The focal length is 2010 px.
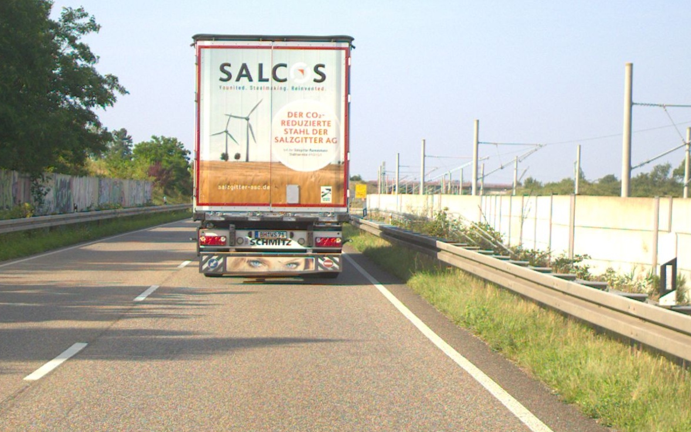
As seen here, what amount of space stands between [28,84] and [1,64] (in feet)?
3.76

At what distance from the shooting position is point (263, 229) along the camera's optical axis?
38.3 m

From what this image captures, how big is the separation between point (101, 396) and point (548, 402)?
328 centimetres

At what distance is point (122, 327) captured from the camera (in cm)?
2239

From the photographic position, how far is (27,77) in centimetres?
6584

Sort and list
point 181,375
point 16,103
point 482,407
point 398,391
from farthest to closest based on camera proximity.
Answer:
1. point 16,103
2. point 181,375
3. point 398,391
4. point 482,407

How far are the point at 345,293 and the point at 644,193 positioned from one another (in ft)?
112

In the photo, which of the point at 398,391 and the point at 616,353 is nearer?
the point at 398,391

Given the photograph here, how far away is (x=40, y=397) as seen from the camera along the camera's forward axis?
1461 centimetres

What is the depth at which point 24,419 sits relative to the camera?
1326 centimetres

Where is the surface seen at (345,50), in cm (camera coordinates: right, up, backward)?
(-1, 260, -3187)

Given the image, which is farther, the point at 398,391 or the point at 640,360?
the point at 640,360

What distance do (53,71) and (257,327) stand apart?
43393 mm

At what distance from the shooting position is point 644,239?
204 ft

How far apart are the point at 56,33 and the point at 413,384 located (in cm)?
4778

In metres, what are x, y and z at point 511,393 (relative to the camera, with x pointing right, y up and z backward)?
(1.26, -1.34, -15.35)

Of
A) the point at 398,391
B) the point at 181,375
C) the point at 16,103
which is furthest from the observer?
the point at 16,103

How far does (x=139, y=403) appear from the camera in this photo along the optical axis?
1438cm

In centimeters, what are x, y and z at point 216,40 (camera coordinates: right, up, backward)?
(-206, 278, -3191)

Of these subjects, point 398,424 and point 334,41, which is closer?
point 398,424

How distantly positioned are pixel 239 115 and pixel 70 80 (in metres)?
38.7

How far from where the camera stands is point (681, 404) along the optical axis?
44.5 feet

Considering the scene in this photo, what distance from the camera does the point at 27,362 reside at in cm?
1763
